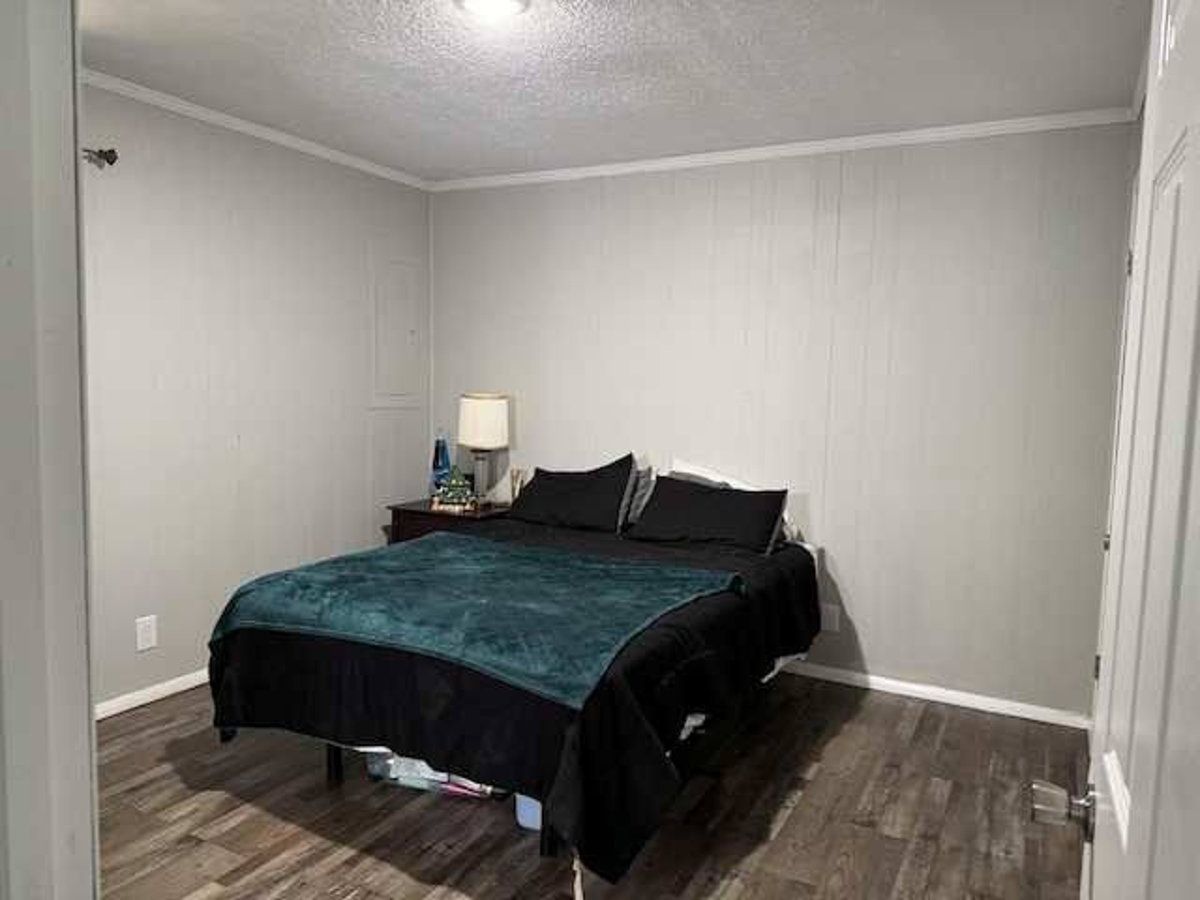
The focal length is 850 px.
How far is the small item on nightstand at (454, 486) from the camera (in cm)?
451.2
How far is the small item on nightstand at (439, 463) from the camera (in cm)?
490.0
